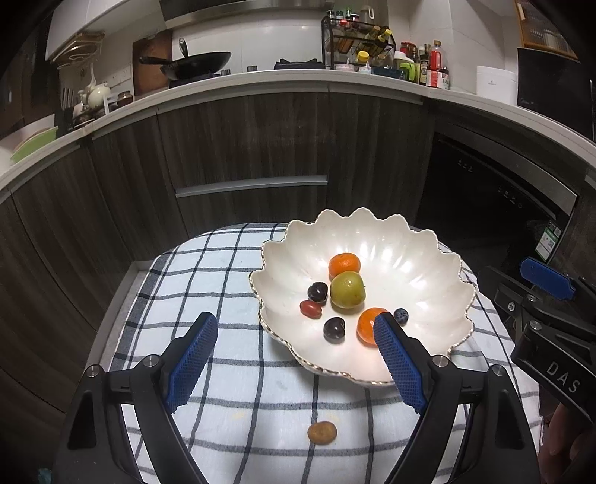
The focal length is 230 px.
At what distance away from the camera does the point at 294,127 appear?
2.229 ft

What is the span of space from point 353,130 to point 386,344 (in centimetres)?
77.4

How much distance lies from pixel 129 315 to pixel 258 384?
22.4 cm

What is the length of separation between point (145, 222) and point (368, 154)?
966 mm

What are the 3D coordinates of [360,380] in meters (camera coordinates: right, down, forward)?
(0.054, 0.106, 0.164)

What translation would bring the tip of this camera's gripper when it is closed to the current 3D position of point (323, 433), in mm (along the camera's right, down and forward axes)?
(26, 132, 31)

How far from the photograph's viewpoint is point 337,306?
296 millimetres

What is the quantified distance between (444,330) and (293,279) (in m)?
0.216

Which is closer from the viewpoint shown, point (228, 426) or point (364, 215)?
point (228, 426)

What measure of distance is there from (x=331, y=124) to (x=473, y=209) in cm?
53.7

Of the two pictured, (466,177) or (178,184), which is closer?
(466,177)

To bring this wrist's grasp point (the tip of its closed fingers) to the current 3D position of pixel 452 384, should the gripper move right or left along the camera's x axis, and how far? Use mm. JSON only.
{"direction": "right", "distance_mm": 54}

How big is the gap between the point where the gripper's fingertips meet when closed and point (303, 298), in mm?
182

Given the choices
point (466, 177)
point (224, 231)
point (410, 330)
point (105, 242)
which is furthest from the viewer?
point (105, 242)

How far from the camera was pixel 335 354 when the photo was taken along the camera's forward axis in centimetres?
24.3

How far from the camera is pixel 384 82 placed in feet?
1.822

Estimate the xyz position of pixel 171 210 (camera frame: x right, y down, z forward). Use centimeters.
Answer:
(-50.6, -17.7, 83.4)

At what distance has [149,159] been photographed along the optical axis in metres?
0.681

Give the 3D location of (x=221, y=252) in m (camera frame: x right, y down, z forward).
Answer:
(-0.133, 0.000, 0.396)

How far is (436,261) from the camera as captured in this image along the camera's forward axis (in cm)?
29.5

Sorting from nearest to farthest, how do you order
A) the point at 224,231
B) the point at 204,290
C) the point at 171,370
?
the point at 171,370 < the point at 204,290 < the point at 224,231

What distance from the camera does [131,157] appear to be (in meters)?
0.659

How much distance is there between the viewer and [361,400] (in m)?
0.203

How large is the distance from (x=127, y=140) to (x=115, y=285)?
645mm

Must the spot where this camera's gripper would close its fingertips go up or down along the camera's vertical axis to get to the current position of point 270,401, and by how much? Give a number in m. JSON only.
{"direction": "down", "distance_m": 0.124}

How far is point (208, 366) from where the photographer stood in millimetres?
235

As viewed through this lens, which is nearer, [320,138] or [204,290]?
[204,290]
